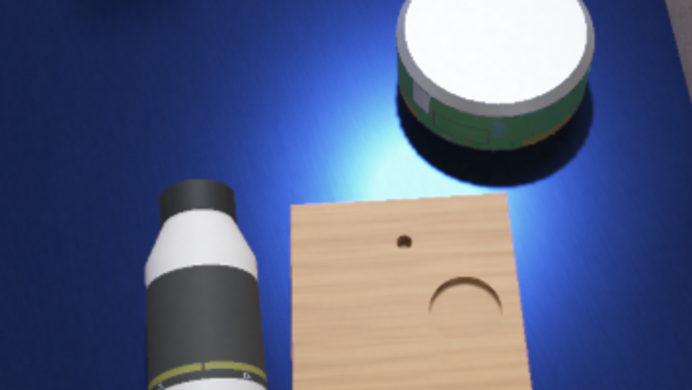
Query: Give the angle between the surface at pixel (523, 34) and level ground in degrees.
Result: 0
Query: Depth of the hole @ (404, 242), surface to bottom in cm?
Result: 0.5
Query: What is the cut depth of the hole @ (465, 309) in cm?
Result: 0.3
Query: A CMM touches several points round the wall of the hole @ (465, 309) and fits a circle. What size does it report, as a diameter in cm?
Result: 2.9
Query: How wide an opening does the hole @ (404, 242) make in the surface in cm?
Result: 0.6
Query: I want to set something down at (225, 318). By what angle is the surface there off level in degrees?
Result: 29
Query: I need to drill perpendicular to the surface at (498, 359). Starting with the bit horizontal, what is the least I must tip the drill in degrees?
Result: 90
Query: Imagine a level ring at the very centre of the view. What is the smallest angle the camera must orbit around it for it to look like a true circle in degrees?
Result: 29
